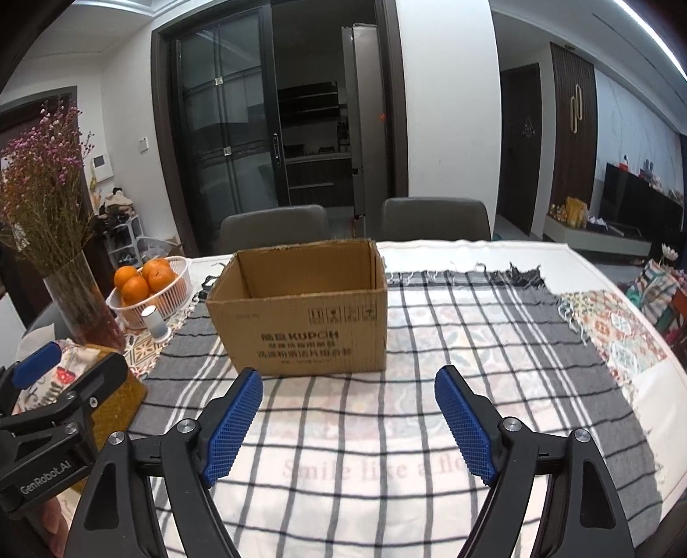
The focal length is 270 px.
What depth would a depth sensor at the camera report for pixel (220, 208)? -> Approx. 168 centimeters.
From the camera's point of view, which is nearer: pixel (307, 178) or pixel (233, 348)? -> Pixel (233, 348).
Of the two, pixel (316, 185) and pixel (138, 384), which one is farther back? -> Pixel (316, 185).
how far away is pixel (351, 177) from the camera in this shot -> Approx. 329 centimeters.
